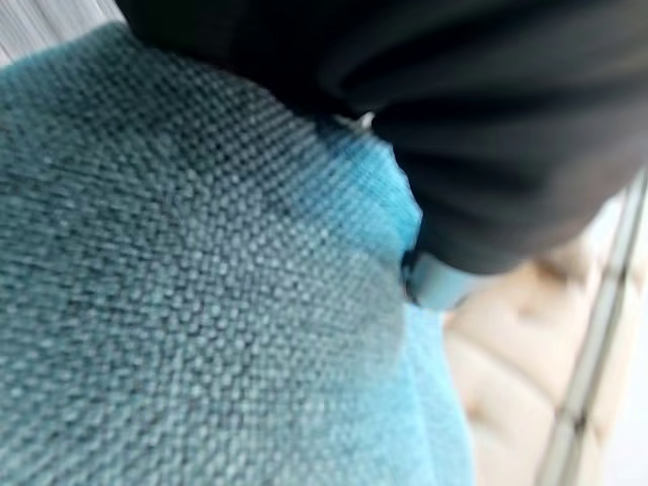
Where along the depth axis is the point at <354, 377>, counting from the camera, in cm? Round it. 8 centimeters.
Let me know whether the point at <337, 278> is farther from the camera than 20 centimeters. No.
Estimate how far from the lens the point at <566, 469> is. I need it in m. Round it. 0.74 meters.
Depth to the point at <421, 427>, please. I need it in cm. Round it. 10 centimeters.
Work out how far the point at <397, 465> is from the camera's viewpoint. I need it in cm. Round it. 9 centimeters.
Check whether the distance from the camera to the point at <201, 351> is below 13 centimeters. Yes.
